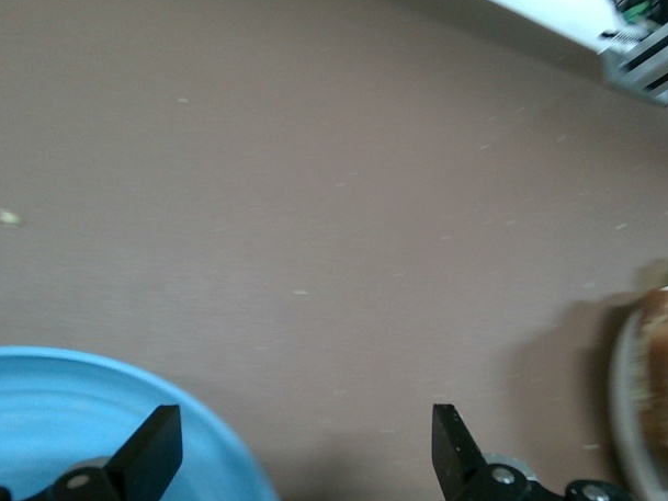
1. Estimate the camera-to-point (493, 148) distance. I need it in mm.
~311 millimeters
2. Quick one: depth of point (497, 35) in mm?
~359 millimeters
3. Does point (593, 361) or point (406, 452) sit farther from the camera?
point (593, 361)
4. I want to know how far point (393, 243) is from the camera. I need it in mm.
~250 millimeters
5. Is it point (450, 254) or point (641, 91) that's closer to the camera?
point (450, 254)
